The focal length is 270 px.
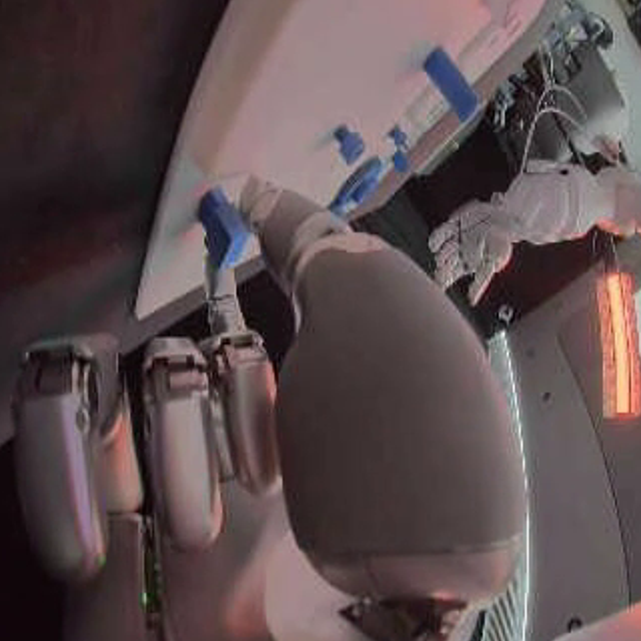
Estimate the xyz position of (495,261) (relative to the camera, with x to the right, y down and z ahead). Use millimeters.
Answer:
(279, -72, 380)

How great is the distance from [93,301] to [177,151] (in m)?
0.073

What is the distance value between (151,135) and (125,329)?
4.52 inches

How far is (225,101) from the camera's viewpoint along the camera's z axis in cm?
6.6

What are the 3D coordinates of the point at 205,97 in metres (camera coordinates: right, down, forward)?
(-0.034, -0.054, 0.066)

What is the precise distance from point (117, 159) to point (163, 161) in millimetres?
18

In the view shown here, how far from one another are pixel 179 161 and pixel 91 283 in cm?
6.1

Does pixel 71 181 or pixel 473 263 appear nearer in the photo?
pixel 71 181

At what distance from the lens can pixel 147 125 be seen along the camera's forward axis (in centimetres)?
6.3

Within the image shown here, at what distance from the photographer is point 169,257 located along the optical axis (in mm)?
117

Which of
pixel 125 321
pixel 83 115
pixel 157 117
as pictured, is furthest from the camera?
pixel 125 321

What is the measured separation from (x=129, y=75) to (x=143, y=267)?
8.2 cm

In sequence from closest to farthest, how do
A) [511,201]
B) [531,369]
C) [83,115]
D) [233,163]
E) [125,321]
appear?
[83,115], [233,163], [125,321], [511,201], [531,369]

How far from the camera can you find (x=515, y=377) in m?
2.177

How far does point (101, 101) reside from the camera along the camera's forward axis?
0.045m

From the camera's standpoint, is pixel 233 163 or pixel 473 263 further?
pixel 473 263

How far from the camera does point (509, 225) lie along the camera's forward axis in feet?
1.183

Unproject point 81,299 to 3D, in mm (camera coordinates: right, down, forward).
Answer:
(-104, -7, 89)

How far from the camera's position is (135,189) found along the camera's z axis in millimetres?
77

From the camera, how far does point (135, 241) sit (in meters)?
0.096

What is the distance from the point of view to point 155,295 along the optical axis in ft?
0.436

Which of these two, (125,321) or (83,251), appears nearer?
(83,251)
